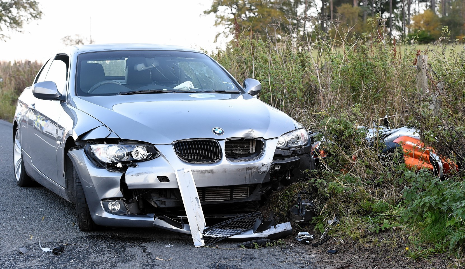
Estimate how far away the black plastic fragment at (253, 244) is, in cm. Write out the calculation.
Edges: (237, 245), (272, 241)
Physical size ≈ 26.1 cm
Apparent size = sqrt((272 - 237)^2 + (245 - 241)^2) = 35 px
Focal length ≈ 490 px
Depth = focal length * physical size / apparent size = 490 * 26.1 / 35 = 365.4 cm
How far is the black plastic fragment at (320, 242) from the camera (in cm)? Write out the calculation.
Edges: (313, 246), (331, 236)
Physical size ≈ 15.8 cm
Apparent size = sqrt((331 - 313)^2 + (246 - 236)^2) = 21 px
Depth = focal length * physical size / apparent size = 490 * 15.8 / 21 = 368.7 cm
